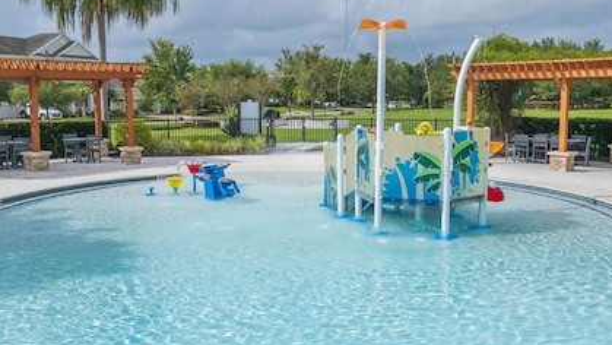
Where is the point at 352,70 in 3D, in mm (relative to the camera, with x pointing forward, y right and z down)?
(64139, 4750, -10279)

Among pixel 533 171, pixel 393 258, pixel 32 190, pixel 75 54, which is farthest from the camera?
pixel 75 54

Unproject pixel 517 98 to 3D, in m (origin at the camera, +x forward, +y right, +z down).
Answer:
(22.98, 7.72, -2.69)

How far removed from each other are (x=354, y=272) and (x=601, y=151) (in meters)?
14.8

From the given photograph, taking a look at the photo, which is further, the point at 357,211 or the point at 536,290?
the point at 357,211

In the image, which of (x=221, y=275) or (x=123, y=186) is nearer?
(x=221, y=275)

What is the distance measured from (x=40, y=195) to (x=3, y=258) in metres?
5.39

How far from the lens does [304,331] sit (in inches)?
249

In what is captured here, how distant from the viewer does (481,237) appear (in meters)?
10.3

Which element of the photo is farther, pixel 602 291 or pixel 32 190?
pixel 32 190

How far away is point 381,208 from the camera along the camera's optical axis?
1144 cm

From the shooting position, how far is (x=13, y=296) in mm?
7446

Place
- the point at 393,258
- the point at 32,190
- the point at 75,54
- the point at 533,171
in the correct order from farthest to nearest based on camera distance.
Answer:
1. the point at 75,54
2. the point at 533,171
3. the point at 32,190
4. the point at 393,258

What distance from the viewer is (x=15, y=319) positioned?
6.68 m

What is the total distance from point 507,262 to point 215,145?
621 inches

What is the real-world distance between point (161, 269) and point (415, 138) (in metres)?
4.67

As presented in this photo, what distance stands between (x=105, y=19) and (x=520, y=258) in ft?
68.9

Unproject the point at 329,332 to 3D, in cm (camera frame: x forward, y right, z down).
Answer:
(629, 23, 158)

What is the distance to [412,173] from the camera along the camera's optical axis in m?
10.8

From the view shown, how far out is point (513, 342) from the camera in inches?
235

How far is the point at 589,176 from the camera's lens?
53.6 feet

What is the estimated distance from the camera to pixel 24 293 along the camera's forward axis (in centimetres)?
756

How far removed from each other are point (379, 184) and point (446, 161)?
122 centimetres
